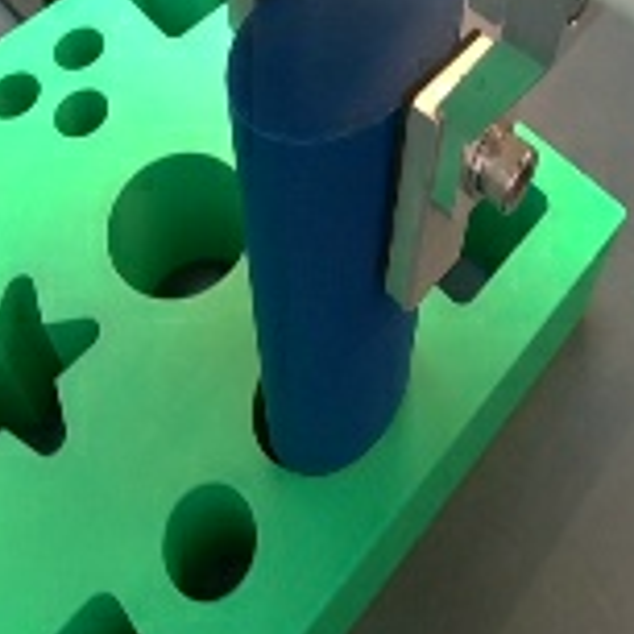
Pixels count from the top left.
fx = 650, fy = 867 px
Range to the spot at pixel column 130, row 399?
I'd say 202 millimeters.
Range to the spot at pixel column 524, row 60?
I'd say 106 millimeters.
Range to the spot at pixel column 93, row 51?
I'd say 287 millimeters.
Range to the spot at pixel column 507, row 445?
I'd say 248 millimeters.
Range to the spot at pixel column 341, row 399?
I'd say 161 millimeters.
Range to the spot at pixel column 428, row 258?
I'd say 128 millimeters.
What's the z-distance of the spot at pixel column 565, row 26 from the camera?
98 millimeters from the camera.
